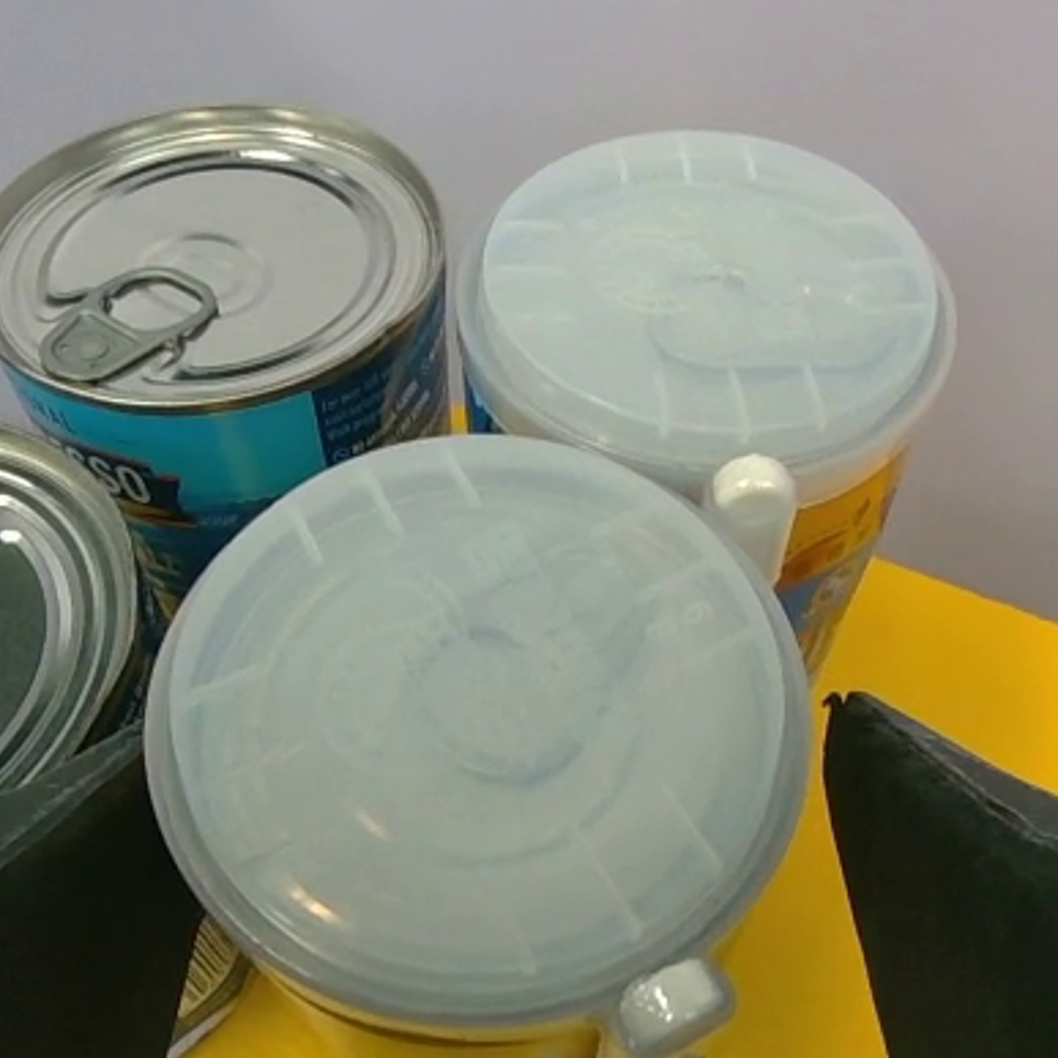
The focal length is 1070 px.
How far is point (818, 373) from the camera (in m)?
0.128
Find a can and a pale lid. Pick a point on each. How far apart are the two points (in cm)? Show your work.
Can: pixel (690, 299), depth: about 13.5 cm
Pale lid: pixel (477, 706), depth: about 10.1 cm
Offset in the image plane: about 5.4 cm
Depth offset = 13.5 - 10.1 = 3.4 cm
Total distance = sqrt(offset in the image plane^2 + depth offset^2) = sqrt(5.4^2 + 3.4^2) = 6.4 cm
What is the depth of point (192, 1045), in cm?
21.7
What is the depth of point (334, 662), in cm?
10.4
